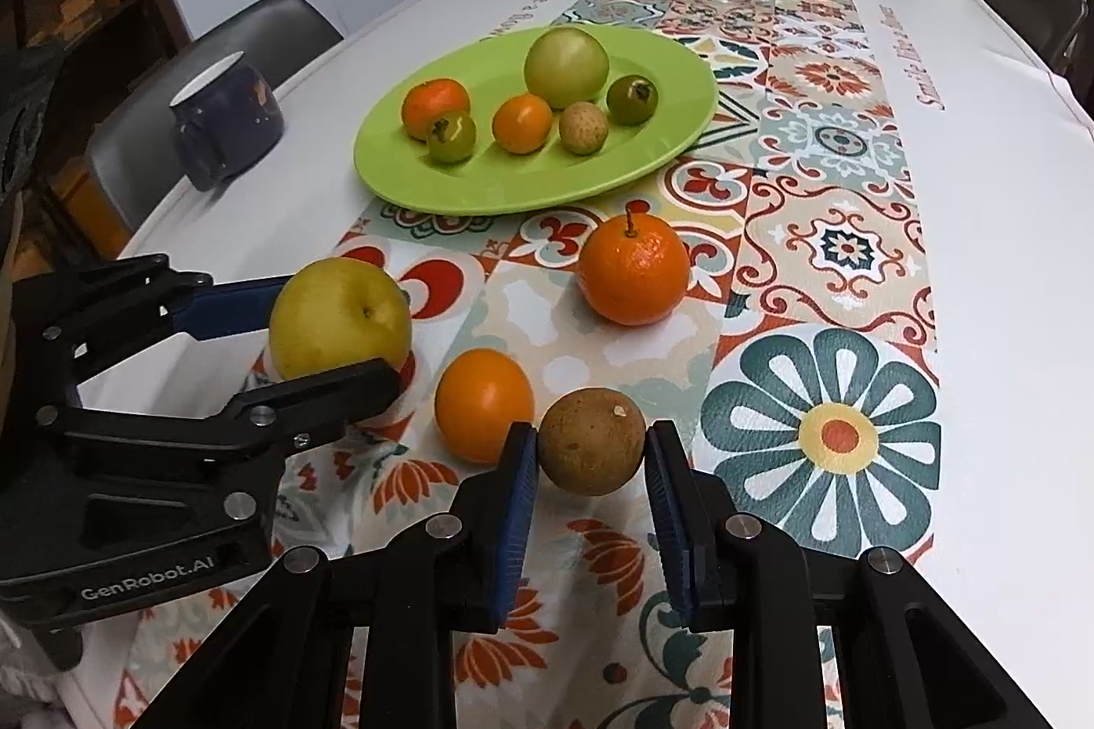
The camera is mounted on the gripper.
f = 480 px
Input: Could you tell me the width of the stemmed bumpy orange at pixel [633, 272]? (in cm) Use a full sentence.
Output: The width of the stemmed bumpy orange at pixel [633, 272] is 4.0 centimeters.
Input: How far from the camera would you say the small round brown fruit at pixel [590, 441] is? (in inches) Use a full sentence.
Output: The camera is separated from the small round brown fruit at pixel [590, 441] by 4.3 inches.
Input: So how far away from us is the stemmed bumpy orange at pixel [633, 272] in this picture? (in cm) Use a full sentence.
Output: The stemmed bumpy orange at pixel [633, 272] sits 16.2 centimeters from the camera.
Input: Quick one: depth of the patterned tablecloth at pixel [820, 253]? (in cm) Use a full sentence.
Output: The camera is separated from the patterned tablecloth at pixel [820, 253] by 19.5 centimeters.
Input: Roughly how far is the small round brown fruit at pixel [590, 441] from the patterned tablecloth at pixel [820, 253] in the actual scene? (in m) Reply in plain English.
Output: Straight-line distance, the small round brown fruit at pixel [590, 441] to the patterned tablecloth at pixel [820, 253]: 0.143 meters.
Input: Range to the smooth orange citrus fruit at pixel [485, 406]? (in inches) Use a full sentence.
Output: Looking through the camera, the smooth orange citrus fruit at pixel [485, 406] is about 5.5 inches away.
